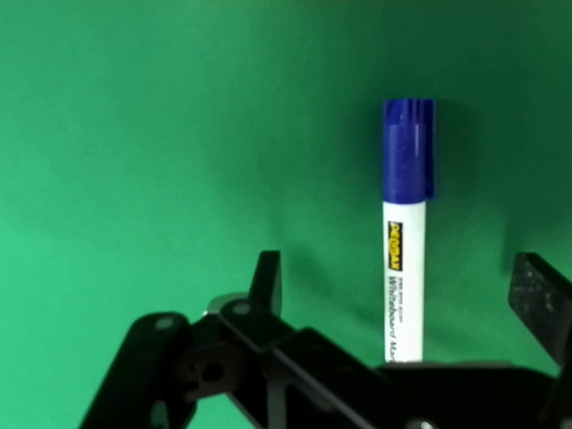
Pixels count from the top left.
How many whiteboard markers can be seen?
There is one whiteboard marker.
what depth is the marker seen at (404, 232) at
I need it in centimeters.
~16.1 centimeters.
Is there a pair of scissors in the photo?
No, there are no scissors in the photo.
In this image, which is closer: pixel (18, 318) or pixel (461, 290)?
Pixel (461, 290).
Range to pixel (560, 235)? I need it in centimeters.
~16.5 centimeters.
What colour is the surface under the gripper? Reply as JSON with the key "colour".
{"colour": "green"}
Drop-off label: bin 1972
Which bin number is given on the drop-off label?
The drop-off label gives bin 1972.
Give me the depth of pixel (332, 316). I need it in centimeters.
~18.8 centimeters.
